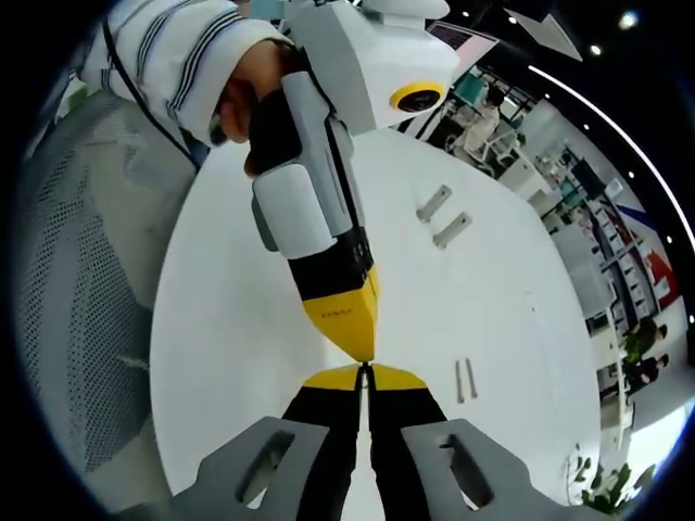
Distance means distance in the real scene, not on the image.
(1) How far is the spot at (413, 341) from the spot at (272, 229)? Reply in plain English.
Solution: Straight-line distance, the spot at (413, 341) to the spot at (272, 229): 0.197 meters.
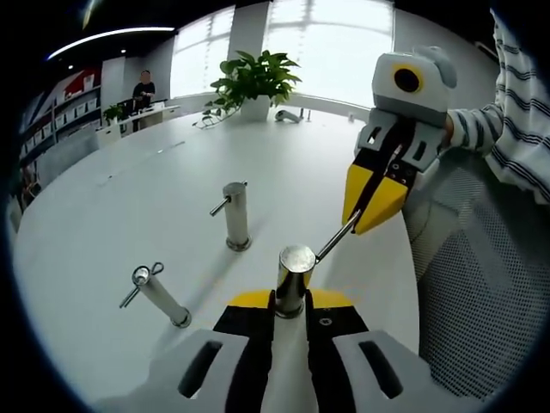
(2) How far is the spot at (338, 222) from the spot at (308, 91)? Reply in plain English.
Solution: Straight-line distance, the spot at (338, 222) to the spot at (308, 91): 2.383 meters.
